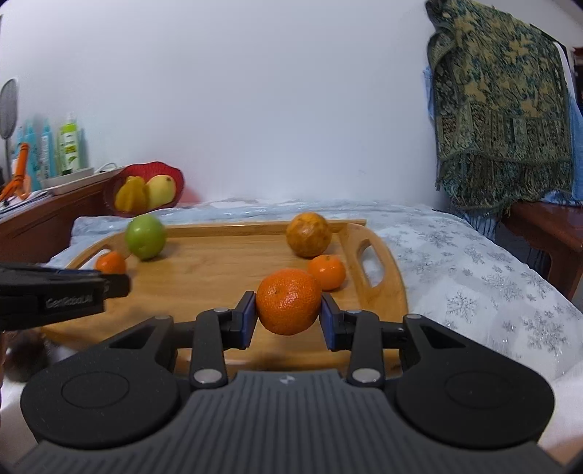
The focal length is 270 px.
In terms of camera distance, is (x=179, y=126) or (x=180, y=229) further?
(x=179, y=126)

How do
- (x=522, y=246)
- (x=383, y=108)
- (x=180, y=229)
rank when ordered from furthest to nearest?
(x=383, y=108)
(x=522, y=246)
(x=180, y=229)

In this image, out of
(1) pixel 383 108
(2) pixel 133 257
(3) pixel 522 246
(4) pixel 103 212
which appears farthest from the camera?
(1) pixel 383 108

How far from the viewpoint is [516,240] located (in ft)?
1.666

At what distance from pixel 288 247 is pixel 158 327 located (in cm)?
27.5

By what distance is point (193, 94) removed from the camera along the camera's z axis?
665 mm

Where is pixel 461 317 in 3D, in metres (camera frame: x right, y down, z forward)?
(0.165, 0.081, 0.214)

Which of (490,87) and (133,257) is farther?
(490,87)

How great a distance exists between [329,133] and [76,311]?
2.290ft

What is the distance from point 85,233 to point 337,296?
0.502 metres

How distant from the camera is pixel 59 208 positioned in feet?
1.404

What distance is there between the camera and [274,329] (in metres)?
0.127

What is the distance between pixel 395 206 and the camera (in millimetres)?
578

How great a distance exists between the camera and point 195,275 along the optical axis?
0.294 m

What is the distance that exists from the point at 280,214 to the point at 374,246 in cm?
27.6

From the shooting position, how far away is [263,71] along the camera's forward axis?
0.639 m

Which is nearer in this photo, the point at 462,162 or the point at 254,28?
the point at 462,162

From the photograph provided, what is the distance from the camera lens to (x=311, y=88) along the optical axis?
0.651 m

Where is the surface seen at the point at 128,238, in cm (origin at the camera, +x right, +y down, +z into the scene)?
(-20.6, 0.6, 30.7)

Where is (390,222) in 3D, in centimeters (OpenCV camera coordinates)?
(18.4, -1.9, 46.9)

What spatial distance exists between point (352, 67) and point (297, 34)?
17.7 centimetres

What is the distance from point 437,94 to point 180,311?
2.524 ft

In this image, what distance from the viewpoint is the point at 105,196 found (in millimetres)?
561
